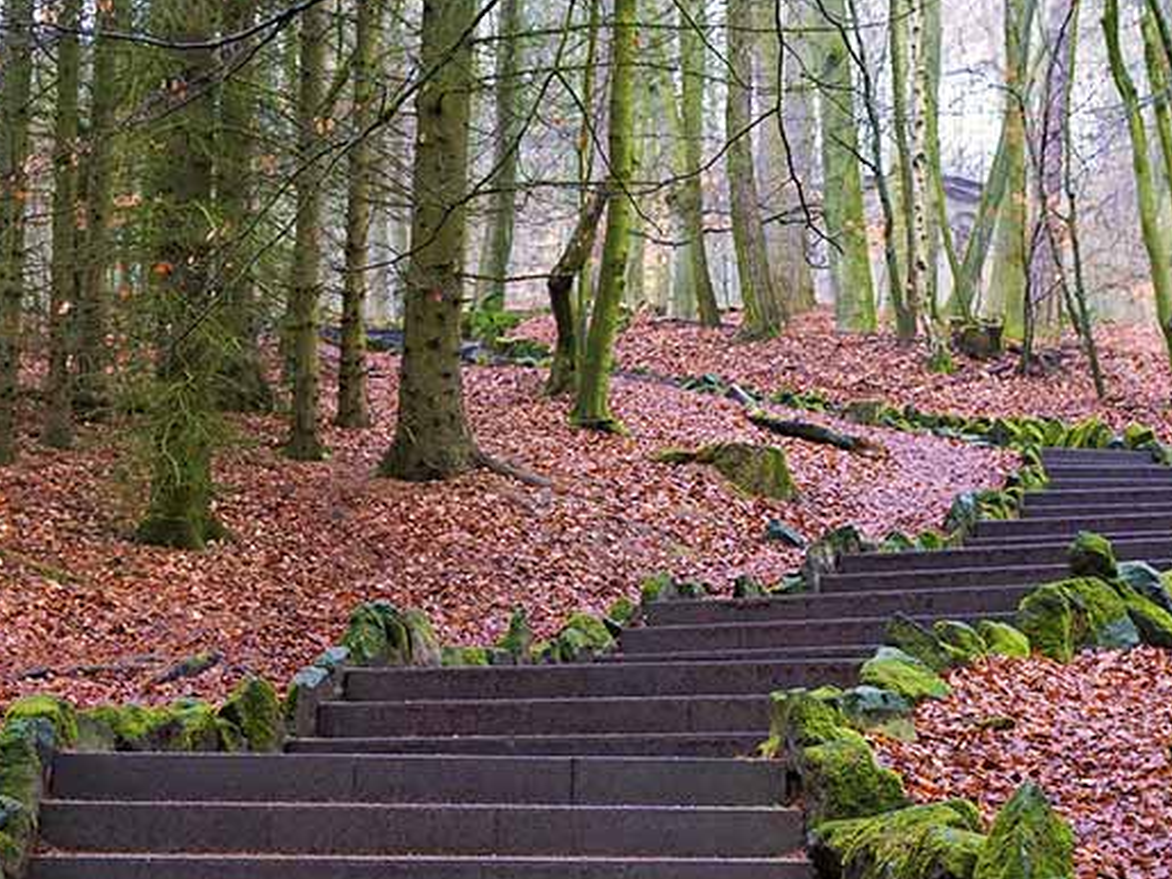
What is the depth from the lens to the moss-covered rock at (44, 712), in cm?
785.5
